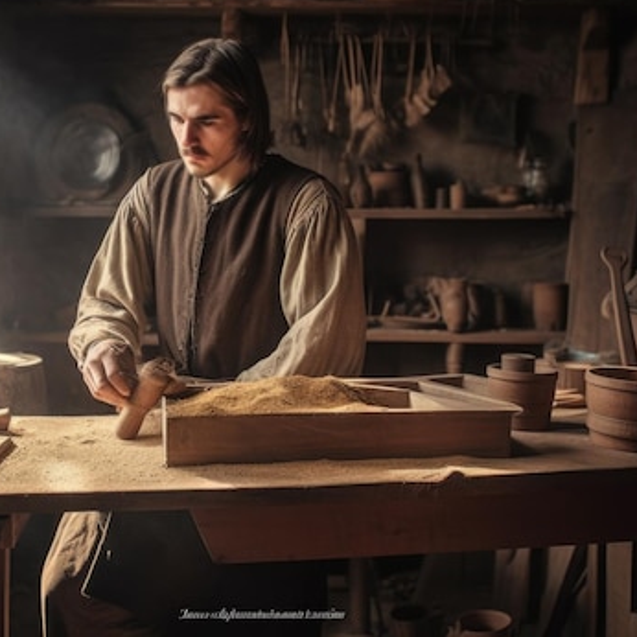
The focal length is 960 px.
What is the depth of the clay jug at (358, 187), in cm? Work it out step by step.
Opposite edges: (356, 166), (362, 208)
Actual size ≈ 22.9 cm
Size in the image = √((362 - 356)² + (208 - 166)²) = 42 px
Depth = focal length · actual size / size in the image = 960 · 22.9 / 42 = 523.4 cm
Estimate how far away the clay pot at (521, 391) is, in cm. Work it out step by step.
Opposite edges: (521, 353), (521, 430)
Actual size ≈ 19.9 cm
Size in the image = 430 - 353 = 77 px
Depth = focal length · actual size / size in the image = 960 · 19.9 / 77 = 248.1 cm
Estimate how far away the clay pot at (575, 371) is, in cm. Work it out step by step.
Opposite edges: (544, 354), (621, 363)
Actual size ≈ 23.7 cm
Size in the image = √((621 - 544)² + (363 - 354)²) = 78 px
Depth = focal length · actual size / size in the image = 960 · 23.7 / 78 = 291.7 cm
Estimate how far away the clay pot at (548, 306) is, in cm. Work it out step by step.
Opposite edges: (548, 282), (548, 331)
Actual size ≈ 26.9 cm
Size in the image = 331 - 282 = 49 px
Depth = focal length · actual size / size in the image = 960 · 26.9 / 49 = 527.0 cm
